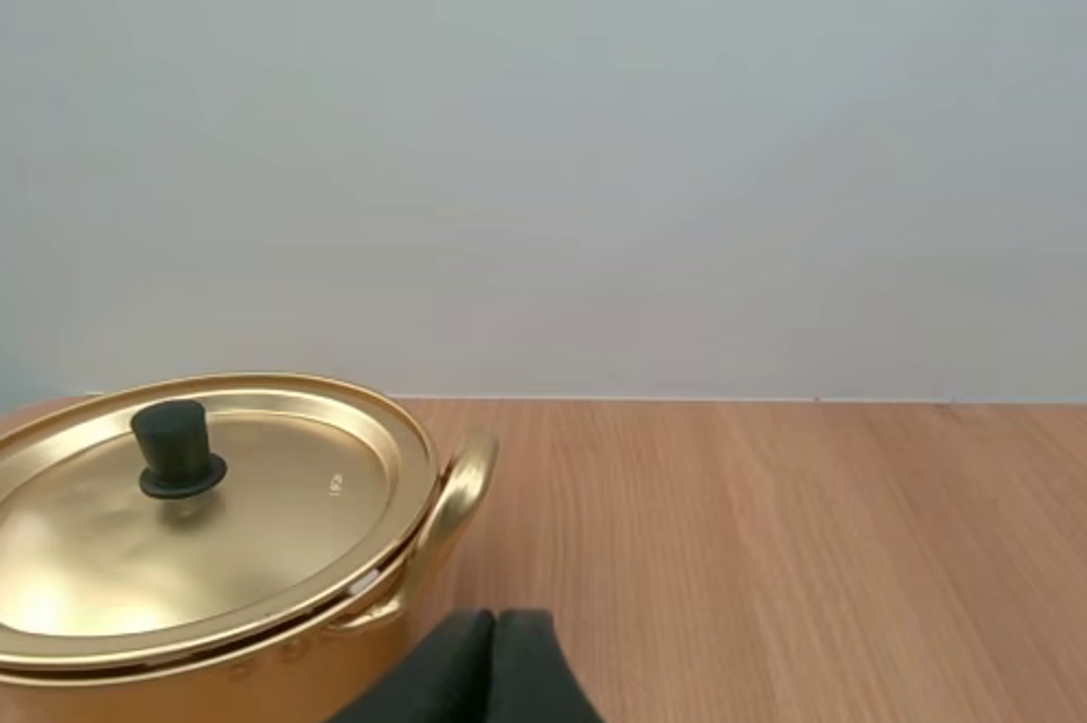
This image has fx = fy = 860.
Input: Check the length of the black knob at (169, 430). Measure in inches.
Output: 1.2 in
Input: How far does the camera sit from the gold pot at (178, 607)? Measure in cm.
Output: 22.9 cm
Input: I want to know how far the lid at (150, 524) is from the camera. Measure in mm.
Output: 258 mm
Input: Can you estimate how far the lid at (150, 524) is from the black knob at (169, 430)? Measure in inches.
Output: 1.2 in
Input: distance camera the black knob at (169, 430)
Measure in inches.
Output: 10.3 in
